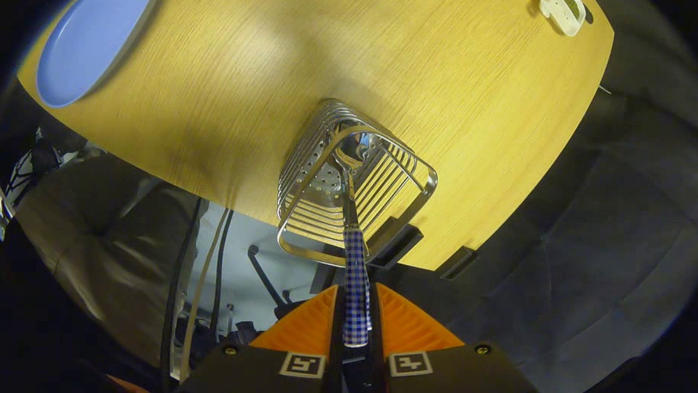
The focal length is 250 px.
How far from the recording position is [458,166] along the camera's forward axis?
28.0 centimetres

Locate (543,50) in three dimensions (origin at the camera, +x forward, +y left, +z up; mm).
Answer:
(192, -248, 216)

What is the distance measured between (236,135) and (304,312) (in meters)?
0.177

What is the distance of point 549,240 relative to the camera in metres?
0.503

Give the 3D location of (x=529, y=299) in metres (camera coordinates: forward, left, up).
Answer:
(0.508, -0.495, -0.335)

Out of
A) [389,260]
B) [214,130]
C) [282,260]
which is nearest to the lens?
[214,130]

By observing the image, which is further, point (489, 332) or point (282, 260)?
point (282, 260)

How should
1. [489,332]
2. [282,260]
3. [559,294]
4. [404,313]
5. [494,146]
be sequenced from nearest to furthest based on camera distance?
1. [404,313]
2. [494,146]
3. [559,294]
4. [489,332]
5. [282,260]

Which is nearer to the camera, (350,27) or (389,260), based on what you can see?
(350,27)

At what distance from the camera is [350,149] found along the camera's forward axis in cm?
22.9

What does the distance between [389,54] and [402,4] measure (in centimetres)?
6.1

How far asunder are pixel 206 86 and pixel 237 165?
90 millimetres

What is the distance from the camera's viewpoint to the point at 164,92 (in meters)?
0.158

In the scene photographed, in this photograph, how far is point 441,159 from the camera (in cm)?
26.9

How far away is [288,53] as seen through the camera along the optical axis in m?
0.170

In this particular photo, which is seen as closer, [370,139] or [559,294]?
[370,139]

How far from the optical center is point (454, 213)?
0.329 metres

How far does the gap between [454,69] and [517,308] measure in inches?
28.39

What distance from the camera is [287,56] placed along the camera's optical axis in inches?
6.74

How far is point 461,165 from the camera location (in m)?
0.279

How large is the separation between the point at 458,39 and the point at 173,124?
0.942 ft

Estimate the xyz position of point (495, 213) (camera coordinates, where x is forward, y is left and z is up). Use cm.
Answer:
(35.6, -23.6, -3.3)

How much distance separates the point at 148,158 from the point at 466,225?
0.426m
